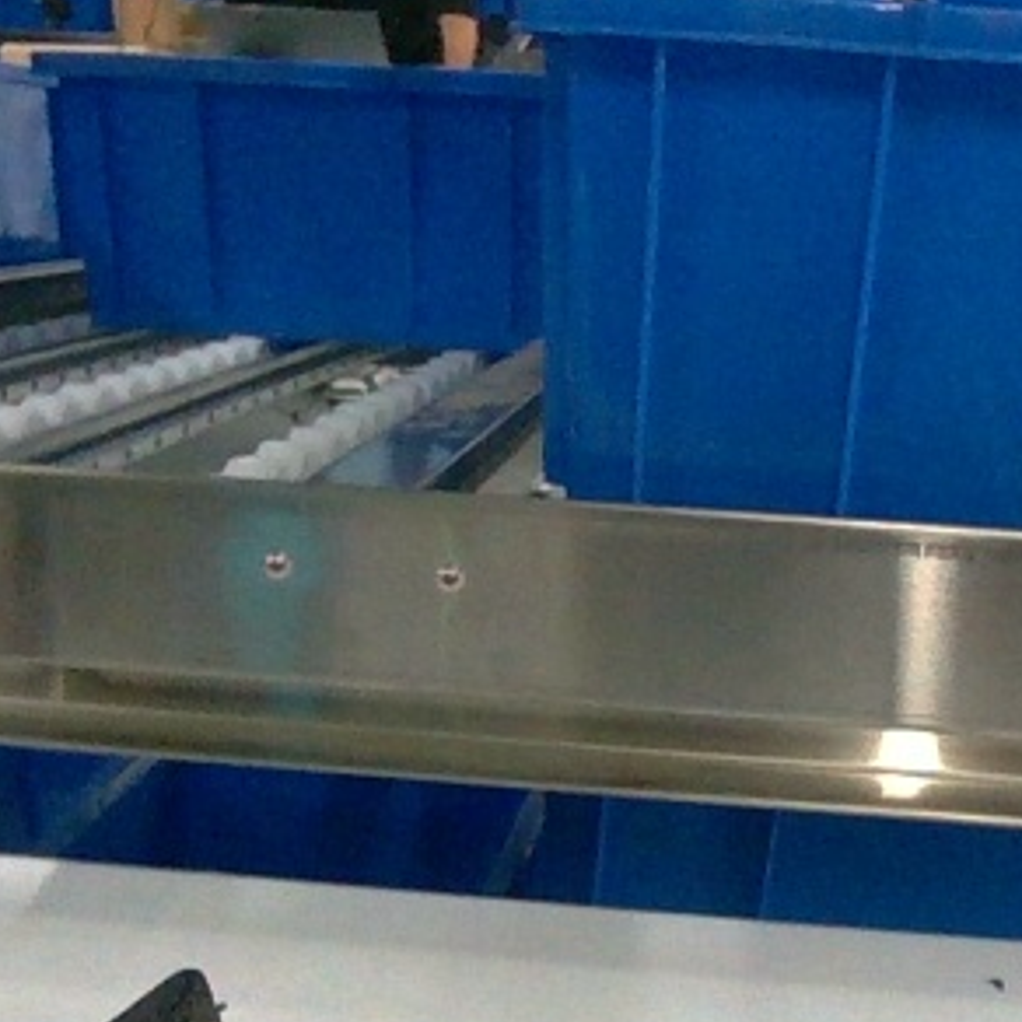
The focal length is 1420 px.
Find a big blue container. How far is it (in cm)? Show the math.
Position in the image: (274, 201)
Edge pixels: (282, 336), (297, 63)
Span in the image = √((297 − 282)² + (336 − 63)²) = 273 px
True span ≈ 16.4 cm
Distance from the camera = focal length × true span / span in the image = 1420 × 16.4 / 273 = 85.3 cm
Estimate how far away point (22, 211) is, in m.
1.045
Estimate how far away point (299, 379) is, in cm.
87.5
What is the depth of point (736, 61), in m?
0.398
